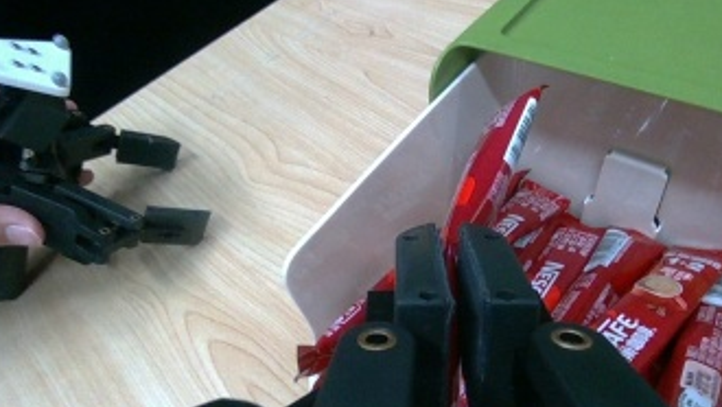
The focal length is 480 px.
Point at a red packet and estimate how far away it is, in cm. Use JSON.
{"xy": [639, 324], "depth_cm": 15.6}
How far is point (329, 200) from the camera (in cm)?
31.8
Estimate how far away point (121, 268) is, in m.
0.312
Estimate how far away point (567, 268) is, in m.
0.201
